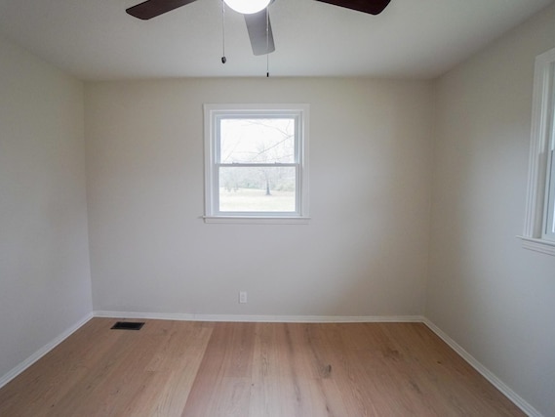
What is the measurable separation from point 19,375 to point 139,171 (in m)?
1.89

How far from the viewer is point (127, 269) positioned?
2.57 meters

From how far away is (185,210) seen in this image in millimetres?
2540

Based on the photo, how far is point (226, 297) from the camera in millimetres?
2607

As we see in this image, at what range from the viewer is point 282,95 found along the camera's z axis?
2502 millimetres

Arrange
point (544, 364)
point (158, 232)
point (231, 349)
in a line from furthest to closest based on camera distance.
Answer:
point (158, 232) > point (231, 349) > point (544, 364)

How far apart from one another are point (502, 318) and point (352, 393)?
1210 mm

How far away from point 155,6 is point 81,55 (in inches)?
52.5

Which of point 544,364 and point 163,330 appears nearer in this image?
point 544,364

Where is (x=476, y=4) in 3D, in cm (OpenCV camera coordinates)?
(119, -123, 155)

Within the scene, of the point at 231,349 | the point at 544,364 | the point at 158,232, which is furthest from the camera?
the point at 158,232

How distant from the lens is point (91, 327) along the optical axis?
240 centimetres

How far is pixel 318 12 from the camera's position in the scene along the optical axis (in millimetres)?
1566

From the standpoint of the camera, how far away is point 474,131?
2.10 meters

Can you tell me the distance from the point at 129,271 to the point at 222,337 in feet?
4.07

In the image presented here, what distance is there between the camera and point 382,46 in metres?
1.96

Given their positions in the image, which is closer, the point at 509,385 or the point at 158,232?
the point at 509,385

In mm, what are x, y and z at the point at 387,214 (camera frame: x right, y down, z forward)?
(1134, 61, 2612)

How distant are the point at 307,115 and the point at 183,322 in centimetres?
251

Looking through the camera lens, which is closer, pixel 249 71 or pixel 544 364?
pixel 544 364

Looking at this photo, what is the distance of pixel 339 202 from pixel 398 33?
1440 mm

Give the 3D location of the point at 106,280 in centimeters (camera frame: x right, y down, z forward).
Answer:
(-187, 79, 257)

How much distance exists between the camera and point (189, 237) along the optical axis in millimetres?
2564
